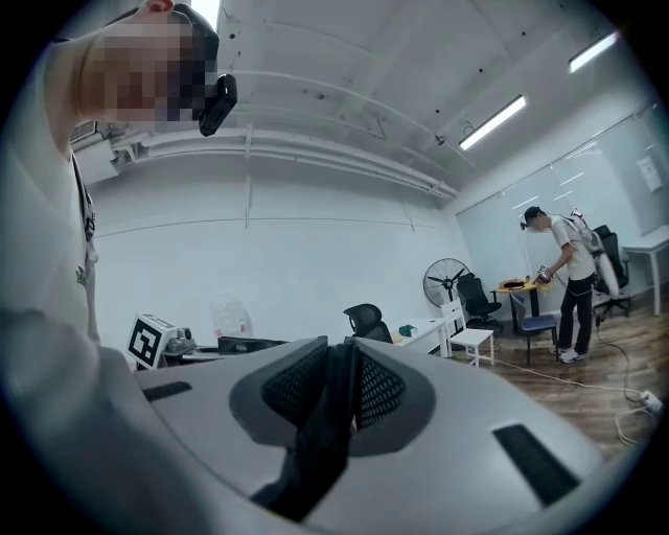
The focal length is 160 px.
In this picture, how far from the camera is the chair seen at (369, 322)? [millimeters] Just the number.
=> 1020
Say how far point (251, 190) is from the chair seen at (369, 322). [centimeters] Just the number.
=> 190
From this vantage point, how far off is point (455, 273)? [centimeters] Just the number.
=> 220
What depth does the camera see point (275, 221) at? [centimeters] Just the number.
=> 170
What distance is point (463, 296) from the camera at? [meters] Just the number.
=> 2.56
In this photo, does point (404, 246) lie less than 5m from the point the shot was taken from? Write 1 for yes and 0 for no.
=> 1
